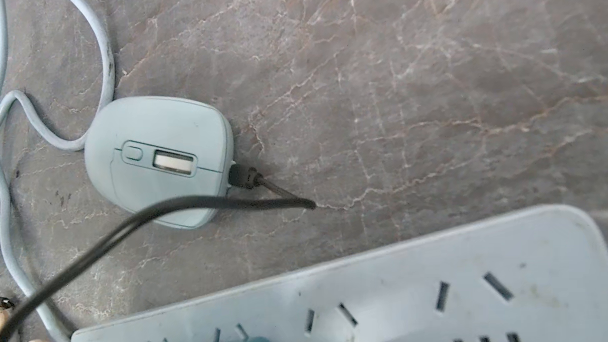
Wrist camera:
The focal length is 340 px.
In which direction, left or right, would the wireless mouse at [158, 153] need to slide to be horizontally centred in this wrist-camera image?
right
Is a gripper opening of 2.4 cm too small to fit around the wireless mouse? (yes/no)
yes
